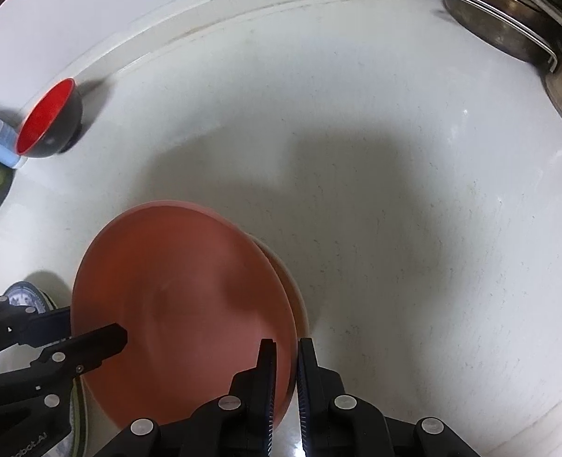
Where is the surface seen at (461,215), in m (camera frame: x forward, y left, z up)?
(0.190, -0.138, 0.015)

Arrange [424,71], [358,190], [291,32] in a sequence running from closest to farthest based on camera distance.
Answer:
[358,190]
[424,71]
[291,32]

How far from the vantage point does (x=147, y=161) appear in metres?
0.26

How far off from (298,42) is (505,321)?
0.34m

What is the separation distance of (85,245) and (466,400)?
358mm

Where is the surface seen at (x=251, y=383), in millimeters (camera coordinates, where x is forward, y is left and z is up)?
(84, 10, -51)

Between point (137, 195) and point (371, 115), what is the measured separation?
0.22 m

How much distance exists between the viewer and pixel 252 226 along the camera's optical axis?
0.21 meters

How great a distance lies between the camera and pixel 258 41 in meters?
0.30

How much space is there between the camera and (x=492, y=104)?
0.22 metres

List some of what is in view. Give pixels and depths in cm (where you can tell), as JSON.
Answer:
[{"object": "red-and-black bowl", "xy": [47, 117]}, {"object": "orange bowl", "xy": [186, 303], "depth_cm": 15.7}, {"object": "blue-and-white plate", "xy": [24, 294]}]

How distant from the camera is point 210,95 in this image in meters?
0.27

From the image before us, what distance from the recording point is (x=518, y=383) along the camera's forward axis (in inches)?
5.38

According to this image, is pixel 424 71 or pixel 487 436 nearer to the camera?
pixel 487 436

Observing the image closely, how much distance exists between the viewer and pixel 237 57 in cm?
29.1

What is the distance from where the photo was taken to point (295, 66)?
26.8cm

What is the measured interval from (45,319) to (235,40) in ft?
1.16

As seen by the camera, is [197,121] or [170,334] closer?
[170,334]
